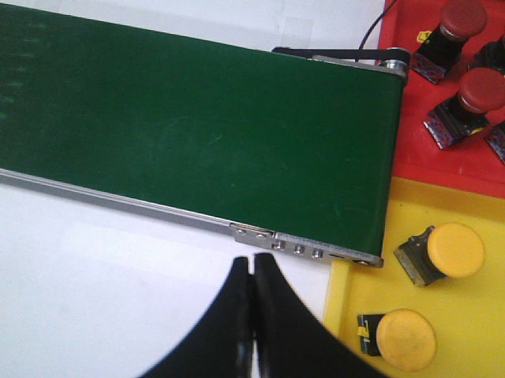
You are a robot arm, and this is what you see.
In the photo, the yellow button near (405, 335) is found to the right of the gripper.
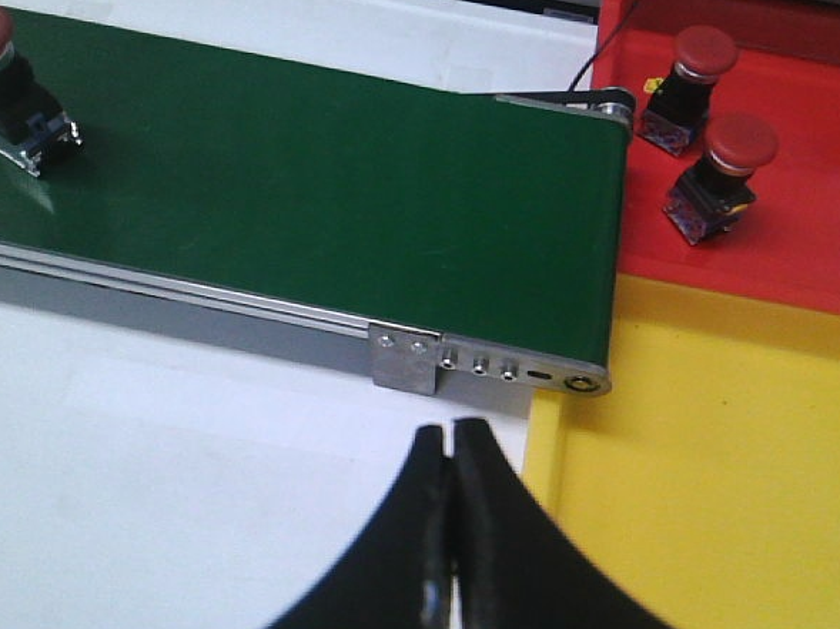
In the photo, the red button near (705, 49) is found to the right of the gripper.
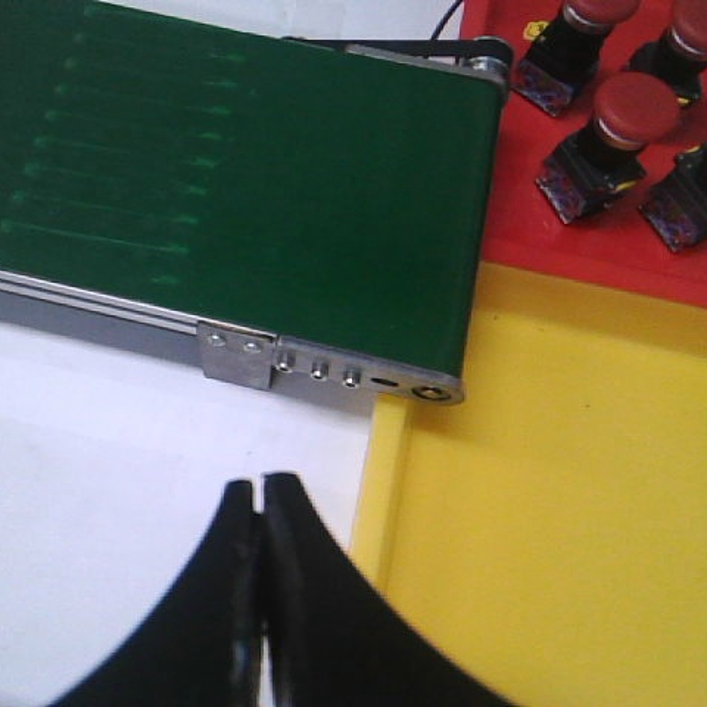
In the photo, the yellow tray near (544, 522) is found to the right of the gripper.
